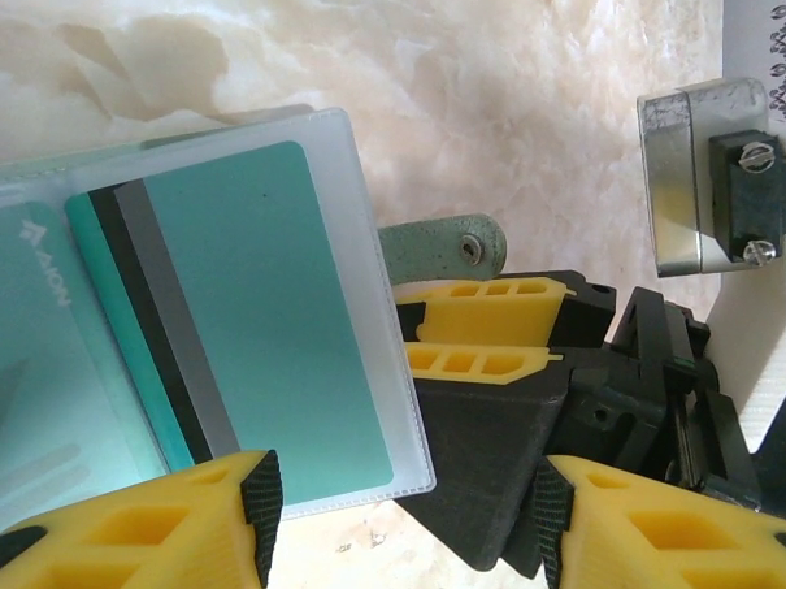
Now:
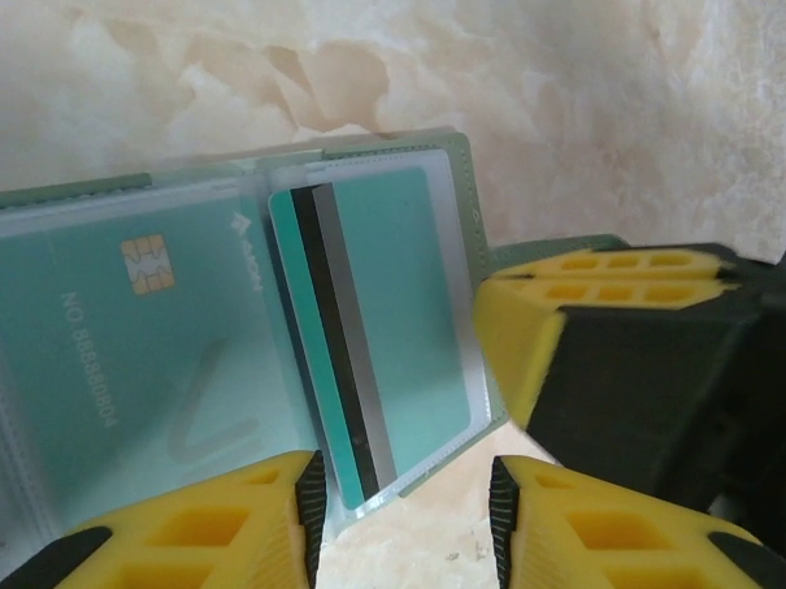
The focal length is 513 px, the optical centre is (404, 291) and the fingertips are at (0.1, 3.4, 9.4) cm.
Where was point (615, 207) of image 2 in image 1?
[509, 178]
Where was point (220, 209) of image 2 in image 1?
[5, 219]
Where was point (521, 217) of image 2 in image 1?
[401, 196]
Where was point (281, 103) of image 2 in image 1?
[86, 91]
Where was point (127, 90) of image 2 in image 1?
out of view
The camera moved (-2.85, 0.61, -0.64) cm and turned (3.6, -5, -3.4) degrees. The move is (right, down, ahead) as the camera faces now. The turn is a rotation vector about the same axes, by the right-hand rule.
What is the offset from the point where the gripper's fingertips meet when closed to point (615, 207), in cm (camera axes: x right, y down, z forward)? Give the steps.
In image 1: (509, 178)
Lens distortion: small
Without the rotation = (509, 178) rotated by (-3.6, 5, 3.4) degrees = (561, 217)
Disparity in x = 561 − 615 = -54 px
Pixels from centre = 561 − 404 = 157 px
Depth = (focal length × move right − pixels from centre × move ahead) ÷ disparity = (513 × (-2.85) − 157 × (-0.64)) ÷ (-54) = (-1462.05 − (-100.48)) ÷ (-54) = -1361.57 ÷ (-54) = 25.2 cm
Right of the camera = (x − centre x) × depth ÷ focal length = (615 − 404) × 25.2 ÷ 513 = 10.4 cm
Down from the camera = (y − centre y) × depth ÷ focal length = (207 − 291) × 25.2 ÷ 513 = -4.1 cm
From the fingertips = (right, down, depth) − fingertips = (10.4, -4.1, 25.2) − (0.1, 3.4, 9.4) = (10.3, -7.5, 15.8) cm
Between the fingers? no
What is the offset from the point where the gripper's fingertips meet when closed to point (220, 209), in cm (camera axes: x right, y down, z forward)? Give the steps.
In image 1: (5, 219)
Lens distortion: small
Without the rotation = (5, 219) rotated by (-3.6, 5, 3.4) degrees = (79, 234)
Disparity in x = 79 − 220 = -141 px
Pixels from centre = 79 − 404 = -325 px
Depth = (focal length × move right − pixels from centre × move ahead) ÷ disparity = (513 × (-2.85) − (-325) × (-0.64)) ÷ (-141) = (-1462.05 − 208) ÷ (-141) = -1670.05 ÷ (-141) = 11.8 cm
Right of the camera = (x − centre x) × depth ÷ focal length = (220 − 404) × 11.8 ÷ 513 = -4.2 cm
Down from the camera = (y − centre y) × depth ÷ focal length = (209 − 291) × 11.8 ÷ 513 = -1.9 cm
From the fingertips = (right, down, depth) − fingertips = (-4.2, -1.9, 11.8) − (0.1, 3.4, 9.4) = (-4.3, -5.3, 2.4) cm
Between the fingers? no
